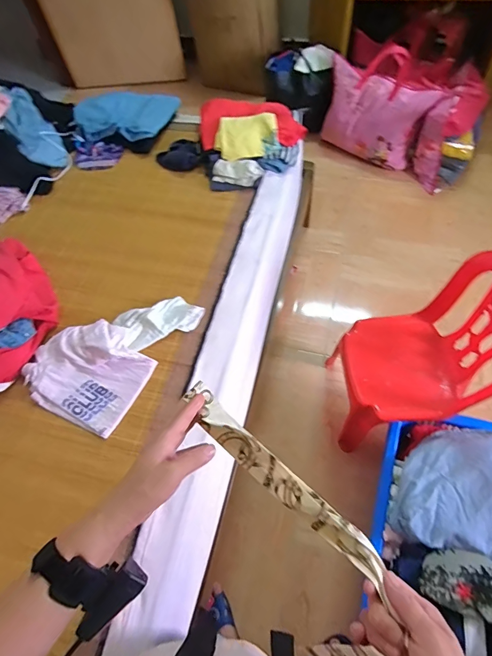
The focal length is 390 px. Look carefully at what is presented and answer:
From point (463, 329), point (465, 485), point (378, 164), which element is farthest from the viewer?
point (378, 164)

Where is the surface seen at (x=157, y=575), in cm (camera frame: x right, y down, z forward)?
(-16.2, 45.4, 71.1)

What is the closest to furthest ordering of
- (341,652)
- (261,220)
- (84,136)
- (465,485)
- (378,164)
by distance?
(341,652) → (465,485) → (261,220) → (84,136) → (378,164)

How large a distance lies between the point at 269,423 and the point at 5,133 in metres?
1.326

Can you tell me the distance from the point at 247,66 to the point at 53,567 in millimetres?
2507

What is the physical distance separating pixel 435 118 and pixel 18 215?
65.03 inches

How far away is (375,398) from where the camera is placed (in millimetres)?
1039

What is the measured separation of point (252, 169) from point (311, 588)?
1.212 meters

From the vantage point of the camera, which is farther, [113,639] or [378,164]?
[378,164]

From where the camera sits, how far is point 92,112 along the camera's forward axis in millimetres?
1337

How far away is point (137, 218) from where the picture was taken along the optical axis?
1172 millimetres

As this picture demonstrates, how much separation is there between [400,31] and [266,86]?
0.766 meters

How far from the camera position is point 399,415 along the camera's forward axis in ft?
3.344

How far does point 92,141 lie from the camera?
1329 millimetres

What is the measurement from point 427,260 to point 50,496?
59.49 inches

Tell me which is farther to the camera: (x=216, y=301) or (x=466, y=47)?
(x=466, y=47)

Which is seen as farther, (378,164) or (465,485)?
(378,164)

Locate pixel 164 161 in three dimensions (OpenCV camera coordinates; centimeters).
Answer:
(-26.3, -53.9, 125.3)

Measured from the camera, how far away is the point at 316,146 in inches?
78.29

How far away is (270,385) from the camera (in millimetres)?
1481

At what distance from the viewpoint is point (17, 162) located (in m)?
1.289

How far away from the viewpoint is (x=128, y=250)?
3.629 ft

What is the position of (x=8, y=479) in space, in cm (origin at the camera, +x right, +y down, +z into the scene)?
(-50.0, 31.9, 81.6)
